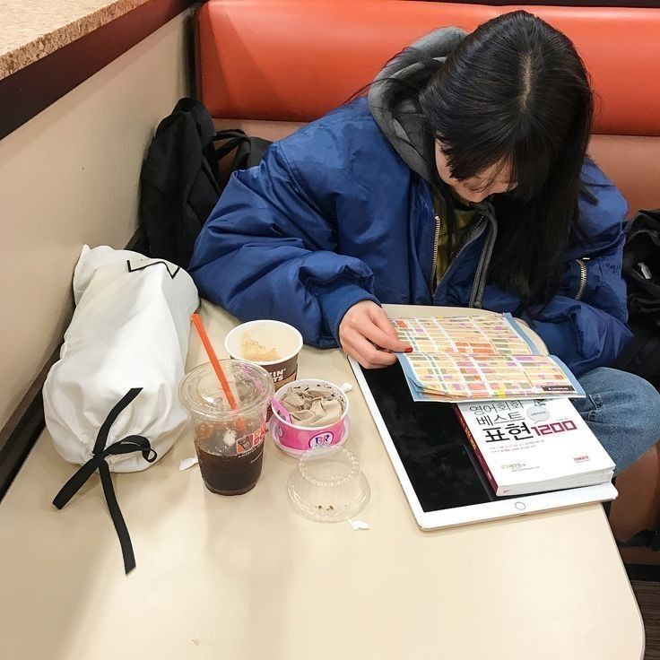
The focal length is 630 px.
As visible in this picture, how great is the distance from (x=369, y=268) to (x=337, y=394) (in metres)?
0.38

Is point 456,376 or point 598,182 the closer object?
point 456,376

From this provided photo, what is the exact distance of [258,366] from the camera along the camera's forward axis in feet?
2.59

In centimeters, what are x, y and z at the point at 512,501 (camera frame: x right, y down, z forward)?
(22, 21, 75)

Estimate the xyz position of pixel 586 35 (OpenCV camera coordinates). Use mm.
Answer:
(649, -747, 1599)

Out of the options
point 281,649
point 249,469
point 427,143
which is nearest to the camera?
point 281,649

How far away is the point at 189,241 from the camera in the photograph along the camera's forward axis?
1.36 m

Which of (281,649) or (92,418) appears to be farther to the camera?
(92,418)

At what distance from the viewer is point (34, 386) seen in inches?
33.9

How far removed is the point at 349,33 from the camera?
1.58 m

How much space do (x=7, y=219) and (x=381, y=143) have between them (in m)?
0.64

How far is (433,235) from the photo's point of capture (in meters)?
1.18

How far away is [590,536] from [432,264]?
0.62m

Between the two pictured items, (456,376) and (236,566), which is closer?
(236,566)

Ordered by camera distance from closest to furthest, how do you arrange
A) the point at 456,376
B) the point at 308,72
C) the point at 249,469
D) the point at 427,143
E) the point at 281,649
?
the point at 281,649 → the point at 249,469 → the point at 456,376 → the point at 427,143 → the point at 308,72

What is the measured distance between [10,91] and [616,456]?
1.05m

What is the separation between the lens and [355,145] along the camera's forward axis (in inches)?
44.4

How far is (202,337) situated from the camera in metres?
0.75

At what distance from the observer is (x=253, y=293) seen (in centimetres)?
101

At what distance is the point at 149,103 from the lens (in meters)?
1.35

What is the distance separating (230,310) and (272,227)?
6.8 inches

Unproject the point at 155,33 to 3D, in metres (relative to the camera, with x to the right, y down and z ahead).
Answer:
(-0.38, -0.64, 1.37)

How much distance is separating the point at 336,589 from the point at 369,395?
308mm
